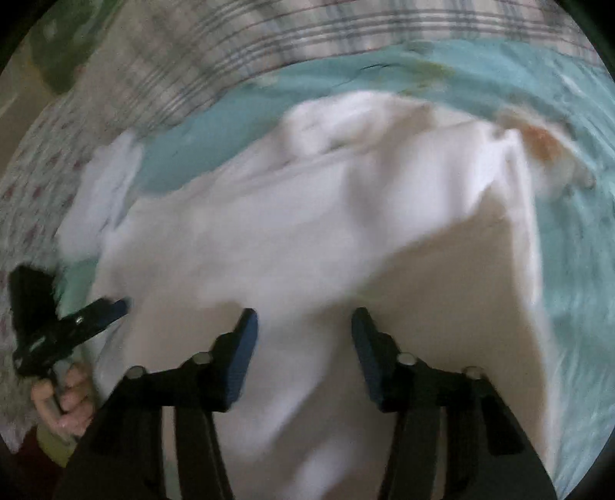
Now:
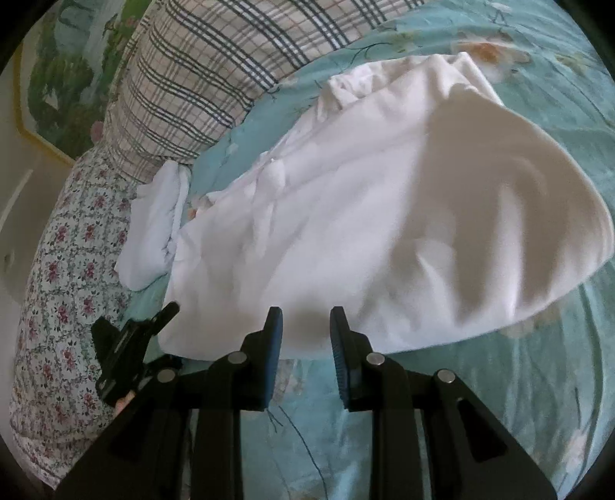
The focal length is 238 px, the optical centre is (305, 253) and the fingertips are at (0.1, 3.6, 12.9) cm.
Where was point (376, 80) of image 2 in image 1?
[368, 124]
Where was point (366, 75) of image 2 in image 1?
[359, 110]
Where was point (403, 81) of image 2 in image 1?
[409, 148]
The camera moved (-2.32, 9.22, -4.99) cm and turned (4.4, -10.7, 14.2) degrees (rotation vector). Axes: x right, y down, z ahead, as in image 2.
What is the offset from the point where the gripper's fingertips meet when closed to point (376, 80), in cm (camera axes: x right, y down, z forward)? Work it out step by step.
Same point in image 1: (368, 124)
Lens distortion: too large to triangulate
Depth by eye ≈ 21.0 cm
Right of the camera ≈ 8.1 cm
Down from the camera ≈ -19.7 cm
Offset = (right, down, depth) - fingertips = (8.1, -19.7, 21.0) - (0.1, 3.6, 12.9) = (8.0, -23.3, 8.1) cm
Between the fingers? no
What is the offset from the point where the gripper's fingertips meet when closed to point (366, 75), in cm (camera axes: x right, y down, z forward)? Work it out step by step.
Same point in image 1: (359, 110)
Lens distortion: too large to triangulate
Depth by eye ≈ 21.4 cm
Right of the camera ≈ 7.1 cm
Down from the camera ≈ -20.8 cm
Offset = (right, down, depth) - fingertips = (7.1, -20.8, 21.4) - (0.1, 3.6, 12.9) = (7.0, -24.4, 8.5) cm
Between the fingers? no
